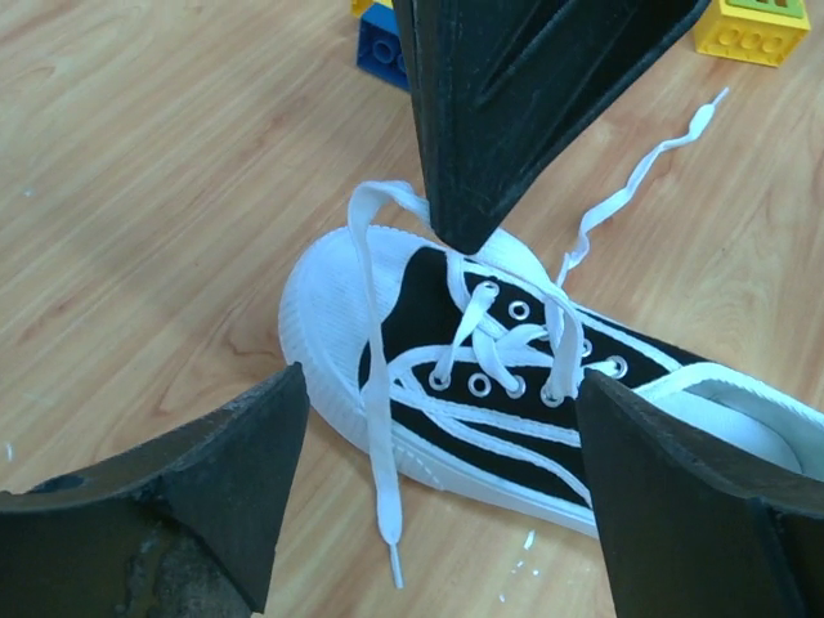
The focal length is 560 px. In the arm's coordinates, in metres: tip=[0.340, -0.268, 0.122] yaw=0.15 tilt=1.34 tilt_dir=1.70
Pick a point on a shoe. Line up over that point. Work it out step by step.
Shoe: at (451, 404)
Going straight down, the gripper lands at: (421, 441)
Error right in the picture: about 0.011 m
Error up in the picture: about 0.012 m
Picture right, in the arm's axes = (cos(yaw), sin(yaw)) = (cos(0.15), sin(0.15)) = (0.989, 0.149)
Picture up, in the arm's axes = (-sin(yaw), cos(yaw)) = (-0.149, 0.989)
Move = error right * picture right + error up * picture up = 0.011 * (0.989, 0.149) + 0.012 * (-0.149, 0.989) = (0.009, 0.014) m
New position = tip + move = (0.340, -0.268) + (0.009, 0.014) = (0.349, -0.254) m
Length of the move = sqrt(0.009^2 + 0.014^2) = 0.017 m
Lined up to begin with (within 0.02 m)? 0.017 < 0.02, so yes
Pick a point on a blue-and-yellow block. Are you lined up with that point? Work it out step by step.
Blue-and-yellow block: at (379, 32)
Going straight down, the gripper lands at: (421, 441)
Error right in the picture: about -0.030 m
Error up in the picture: about 0.228 m
Picture right, in the arm's axes = (cos(yaw), sin(yaw)) = (cos(0.15), sin(0.15)) = (0.989, 0.149)
Picture up, in the arm's axes = (-sin(yaw), cos(yaw)) = (-0.149, 0.989)
Move = error right * picture right + error up * picture up = -0.030 * (0.989, 0.149) + 0.228 * (-0.149, 0.989) = (-0.064, 0.221) m
New position = tip + move = (0.340, -0.268) + (-0.064, 0.221) = (0.276, -0.047) m
Length of the move = sqrt((-0.064)^2 + 0.221^2) = 0.230 m
Lined up (within 0.02 m)? 0.230 >= 0.02, so no
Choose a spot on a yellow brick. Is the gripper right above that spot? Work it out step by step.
Yellow brick: at (739, 32)
Going straight down, the gripper lands at: (421, 441)
Error right in the picture: about 0.209 m
Error up in the picture: about 0.286 m
Picture right, in the arm's axes = (cos(yaw), sin(yaw)) = (cos(0.15), sin(0.15)) = (0.989, 0.149)
Picture up, in the arm's axes = (-sin(yaw), cos(yaw)) = (-0.149, 0.989)
Move = error right * picture right + error up * picture up = 0.209 * (0.989, 0.149) + 0.286 * (-0.149, 0.989) = (0.164, 0.314) m
New position = tip + move = (0.340, -0.268) + (0.164, 0.314) = (0.504, 0.046) m
Length of the move = sqrt(0.164^2 + 0.314^2) = 0.354 m
Lined up (within 0.02 m)? 0.354 >= 0.02, so no
